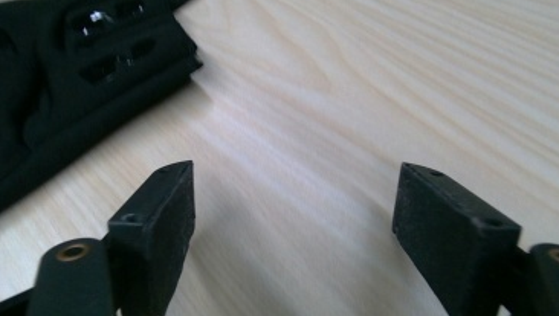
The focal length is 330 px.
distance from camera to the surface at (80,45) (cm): 13
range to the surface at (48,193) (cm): 11
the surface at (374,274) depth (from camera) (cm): 10
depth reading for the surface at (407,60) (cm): 15
